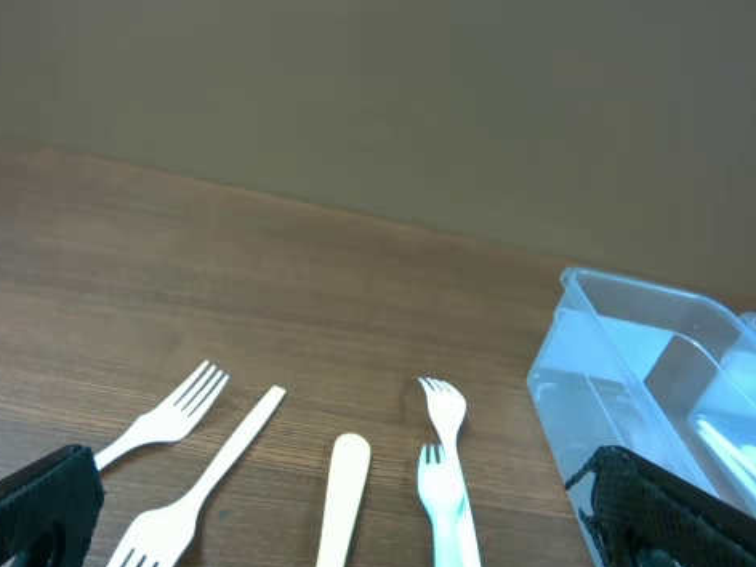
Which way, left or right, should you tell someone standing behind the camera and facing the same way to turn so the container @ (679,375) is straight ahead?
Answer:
right
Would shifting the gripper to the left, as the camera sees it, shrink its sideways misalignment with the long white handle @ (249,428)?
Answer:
yes
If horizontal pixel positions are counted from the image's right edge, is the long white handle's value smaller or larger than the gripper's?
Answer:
larger
